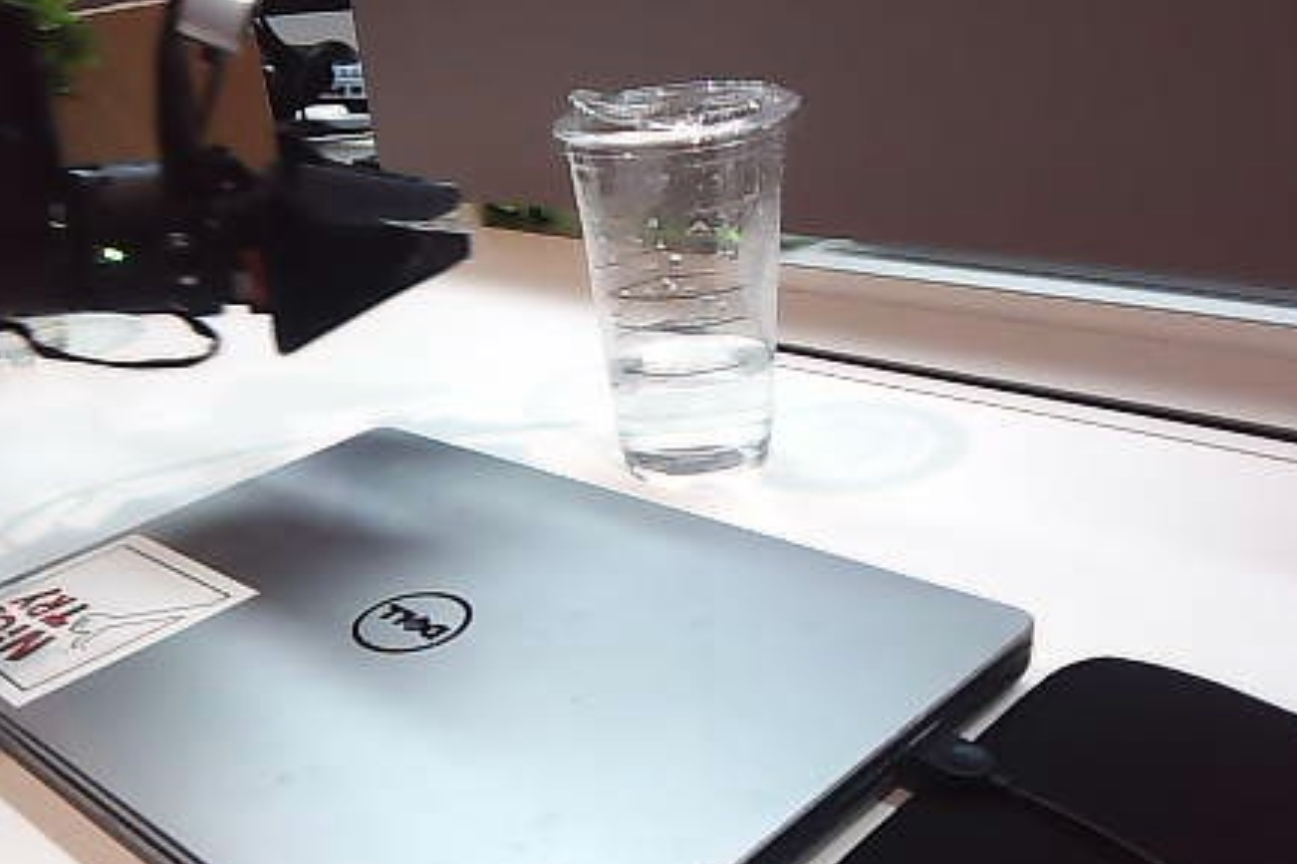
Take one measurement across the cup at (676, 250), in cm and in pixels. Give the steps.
Physical span: about 15.3 cm
Opposite edges: (676, 85), (676, 473)
Apparent span = 473 - 85 = 388 px
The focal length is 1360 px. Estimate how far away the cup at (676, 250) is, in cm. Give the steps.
Depth = focal length * physical span / apparent span = 1360 * 15.3 / 388 = 53.6 cm
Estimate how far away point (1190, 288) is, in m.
0.705
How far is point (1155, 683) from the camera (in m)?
0.394
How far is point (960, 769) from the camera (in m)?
0.361
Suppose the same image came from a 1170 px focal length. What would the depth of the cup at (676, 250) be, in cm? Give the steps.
Depth = focal length * physical span / apparent span = 1170 * 15.3 / 388 = 46.1 cm
